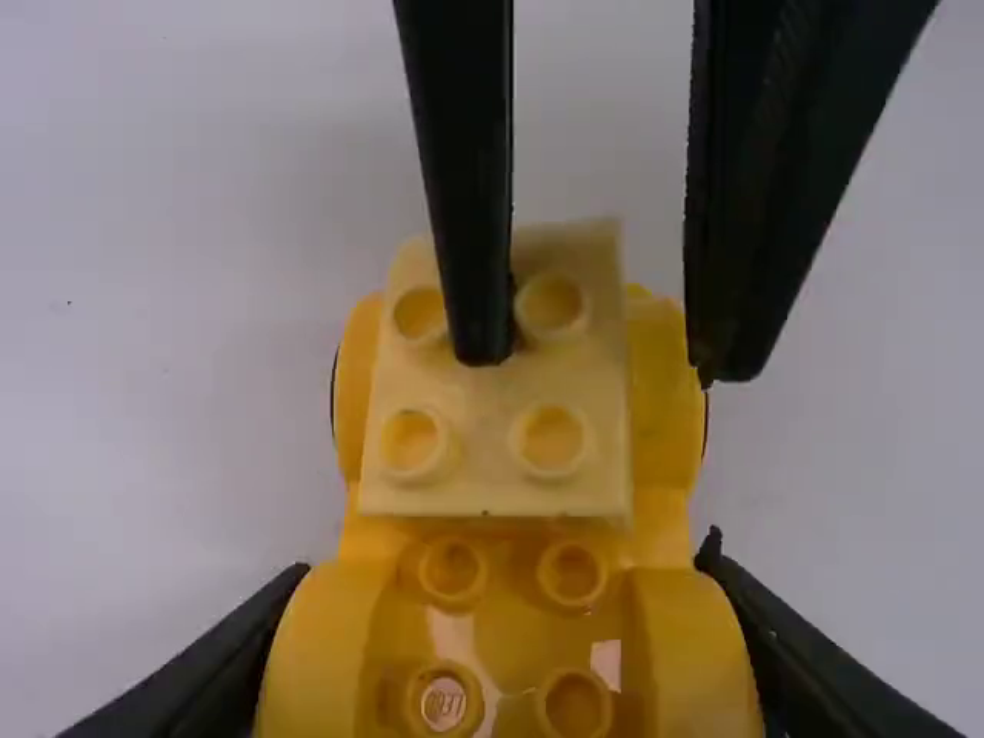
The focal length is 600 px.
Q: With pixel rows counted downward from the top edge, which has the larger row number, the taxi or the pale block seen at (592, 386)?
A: the taxi
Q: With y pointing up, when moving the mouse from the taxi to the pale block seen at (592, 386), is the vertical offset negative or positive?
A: positive
